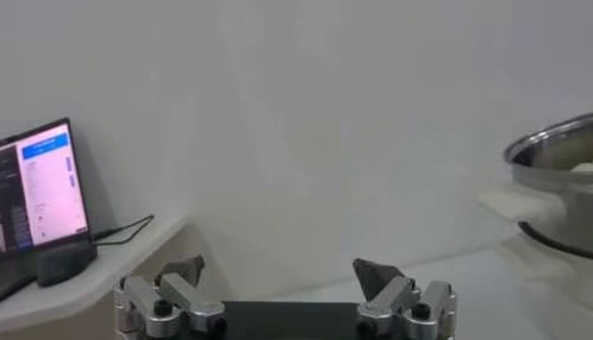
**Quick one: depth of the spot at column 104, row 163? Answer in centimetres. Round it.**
76 centimetres

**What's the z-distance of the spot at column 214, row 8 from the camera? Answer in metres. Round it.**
0.69 metres

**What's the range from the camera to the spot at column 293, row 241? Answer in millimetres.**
745 millimetres

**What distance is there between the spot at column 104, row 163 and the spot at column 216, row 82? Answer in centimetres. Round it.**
29 centimetres

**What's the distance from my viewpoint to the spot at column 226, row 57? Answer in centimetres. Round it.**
70 centimetres

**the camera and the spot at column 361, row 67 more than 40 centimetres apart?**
yes

